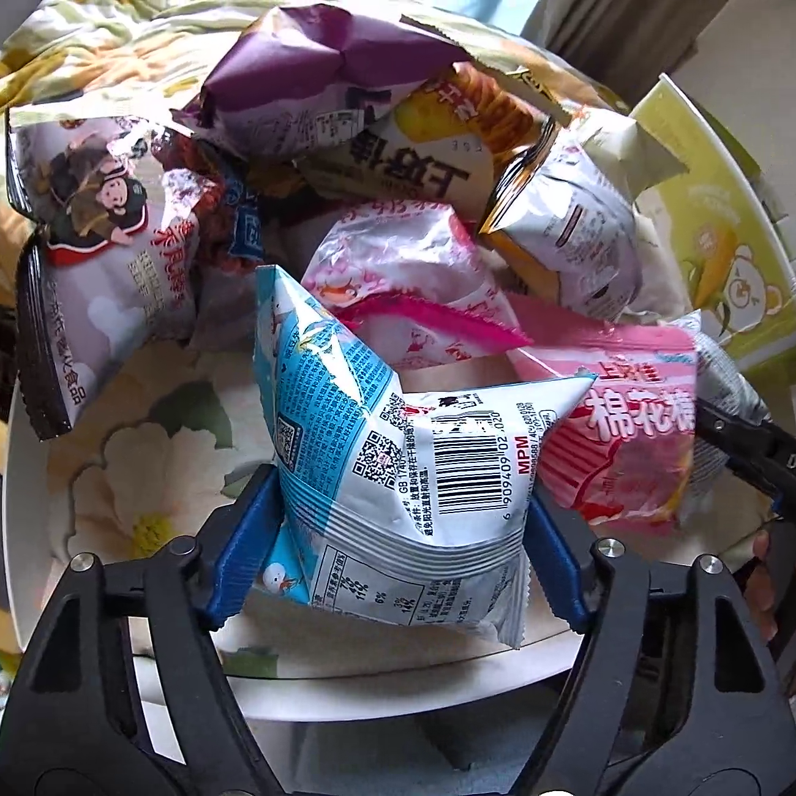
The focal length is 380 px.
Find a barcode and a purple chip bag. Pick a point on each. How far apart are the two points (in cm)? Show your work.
Barcode: pixel (468, 460), depth: about 9.0 cm
Purple chip bag: pixel (308, 76), depth: about 10.8 cm
Offset across the image: about 14.5 cm
Depth offset = 10.8 - 9.0 = 1.8 cm
Total distance = sqrt(offset across the image^2 + depth offset^2) = sqrt(14.5^2 + 1.8^2) = 14.6 cm
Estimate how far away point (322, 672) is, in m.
0.112
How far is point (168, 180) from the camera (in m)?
0.086
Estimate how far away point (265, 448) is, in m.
0.145
